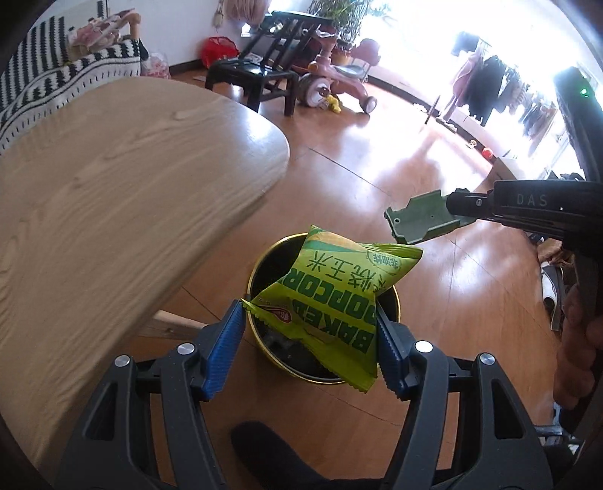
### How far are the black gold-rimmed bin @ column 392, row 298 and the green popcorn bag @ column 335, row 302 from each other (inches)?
12.6

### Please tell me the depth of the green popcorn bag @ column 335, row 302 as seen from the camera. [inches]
3.9

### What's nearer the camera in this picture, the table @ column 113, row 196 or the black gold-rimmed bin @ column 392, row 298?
table

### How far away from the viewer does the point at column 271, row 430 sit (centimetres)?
38.3

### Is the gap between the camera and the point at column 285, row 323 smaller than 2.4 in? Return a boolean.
false

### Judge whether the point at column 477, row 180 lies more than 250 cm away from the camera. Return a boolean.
false

